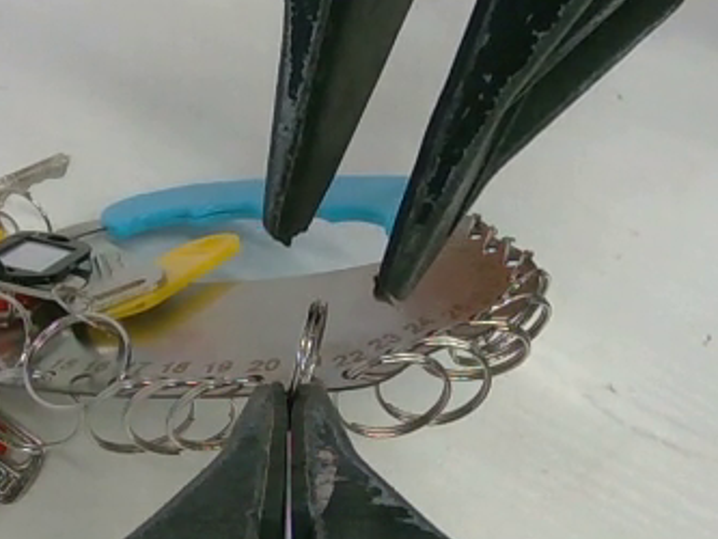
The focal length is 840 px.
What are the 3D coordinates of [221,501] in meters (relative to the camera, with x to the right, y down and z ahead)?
(-0.015, 0.026, 0.091)

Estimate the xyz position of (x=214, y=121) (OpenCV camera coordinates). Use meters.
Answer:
(-0.052, -0.053, 0.299)

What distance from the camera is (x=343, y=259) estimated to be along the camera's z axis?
273mm

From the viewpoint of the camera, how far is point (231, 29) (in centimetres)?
32.6

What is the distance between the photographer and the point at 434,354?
0.187m

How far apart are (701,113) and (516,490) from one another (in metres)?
0.175

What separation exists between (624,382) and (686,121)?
120 millimetres

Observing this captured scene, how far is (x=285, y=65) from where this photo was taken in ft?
0.424

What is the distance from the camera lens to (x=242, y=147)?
0.294 metres

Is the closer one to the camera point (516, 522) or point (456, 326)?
point (456, 326)

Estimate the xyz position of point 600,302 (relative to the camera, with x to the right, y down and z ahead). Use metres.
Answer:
(0.077, 0.011, 0.276)

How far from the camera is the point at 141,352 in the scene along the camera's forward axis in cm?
18.4

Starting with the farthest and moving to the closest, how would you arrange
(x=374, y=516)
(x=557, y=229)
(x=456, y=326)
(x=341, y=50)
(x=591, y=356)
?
(x=557, y=229) → (x=591, y=356) → (x=456, y=326) → (x=341, y=50) → (x=374, y=516)

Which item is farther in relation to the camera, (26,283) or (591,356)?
(591,356)

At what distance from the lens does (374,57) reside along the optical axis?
0.143 meters

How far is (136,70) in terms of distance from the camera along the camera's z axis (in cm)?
30.9

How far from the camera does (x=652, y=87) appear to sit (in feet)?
1.096

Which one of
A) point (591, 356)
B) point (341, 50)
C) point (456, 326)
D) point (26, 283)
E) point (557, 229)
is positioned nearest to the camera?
point (341, 50)

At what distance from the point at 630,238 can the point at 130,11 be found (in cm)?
20.5

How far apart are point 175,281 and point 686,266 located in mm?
178

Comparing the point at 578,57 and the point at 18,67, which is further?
the point at 18,67

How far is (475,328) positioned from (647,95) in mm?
197

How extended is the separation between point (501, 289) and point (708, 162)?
0.172m
